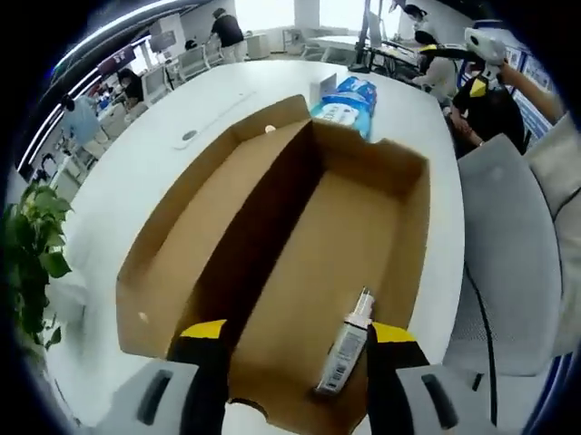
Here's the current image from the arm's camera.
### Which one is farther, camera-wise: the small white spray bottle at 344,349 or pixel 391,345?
small white spray bottle at 344,349

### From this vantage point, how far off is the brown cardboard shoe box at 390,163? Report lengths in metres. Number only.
0.210

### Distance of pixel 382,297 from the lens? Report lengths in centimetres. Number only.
18.5

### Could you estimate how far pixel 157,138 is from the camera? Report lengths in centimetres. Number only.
37.8

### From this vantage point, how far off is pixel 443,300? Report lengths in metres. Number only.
0.193

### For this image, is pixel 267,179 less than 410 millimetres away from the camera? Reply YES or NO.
YES

